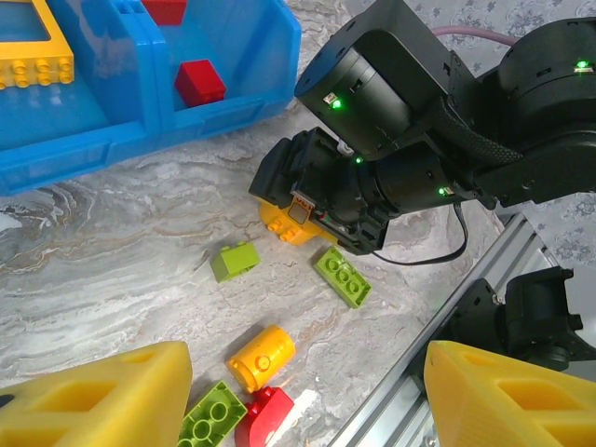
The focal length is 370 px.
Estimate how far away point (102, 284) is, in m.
0.279
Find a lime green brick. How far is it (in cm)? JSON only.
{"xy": [333, 267], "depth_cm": 38.4}
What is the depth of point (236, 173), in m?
0.379
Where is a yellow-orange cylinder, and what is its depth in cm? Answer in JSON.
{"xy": [255, 363], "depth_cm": 28.4}
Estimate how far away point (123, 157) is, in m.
0.293
